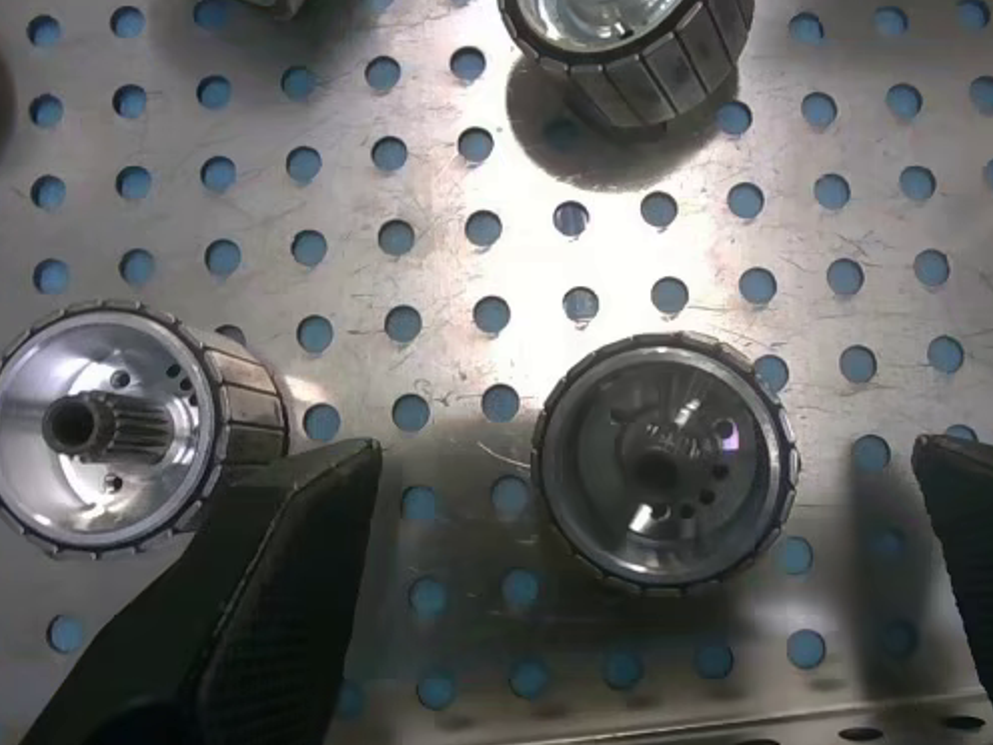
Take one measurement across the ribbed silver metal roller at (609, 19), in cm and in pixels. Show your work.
Physical size ~ 3.7 cm
Endpoints: (503, 19), (751, 19)
Size in the image = 751 - 503 = 248 px
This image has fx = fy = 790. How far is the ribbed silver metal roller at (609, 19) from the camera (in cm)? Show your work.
Depth = focal length * physical size / size in the image = 790 * 3.7 / 248 = 11.8 cm
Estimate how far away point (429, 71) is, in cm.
13.2
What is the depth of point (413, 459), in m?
0.123
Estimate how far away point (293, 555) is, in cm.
7.3
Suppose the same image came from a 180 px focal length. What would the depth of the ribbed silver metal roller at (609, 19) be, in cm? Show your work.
Depth = focal length * physical size / size in the image = 180 * 3.7 / 248 = 2.7 cm
